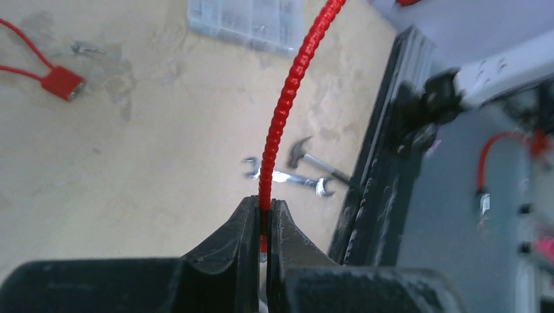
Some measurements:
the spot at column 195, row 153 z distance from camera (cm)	40.7
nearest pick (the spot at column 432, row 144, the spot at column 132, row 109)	spot at column 132, row 109
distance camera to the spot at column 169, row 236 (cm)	36.4
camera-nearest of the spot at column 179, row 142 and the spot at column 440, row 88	spot at column 179, row 142
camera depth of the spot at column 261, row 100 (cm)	48.2
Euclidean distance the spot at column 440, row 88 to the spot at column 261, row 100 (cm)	33.0
